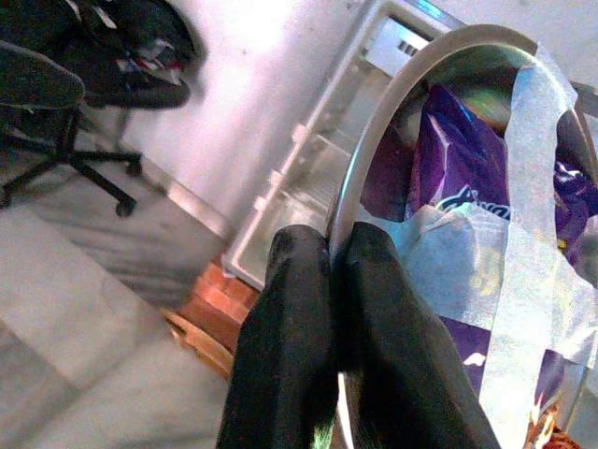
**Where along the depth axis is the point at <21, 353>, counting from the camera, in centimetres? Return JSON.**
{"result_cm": 82.3}

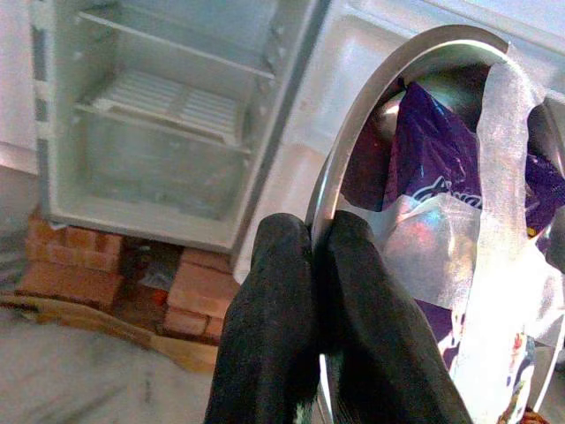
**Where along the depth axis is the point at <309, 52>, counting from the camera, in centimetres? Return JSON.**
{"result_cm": 55.2}

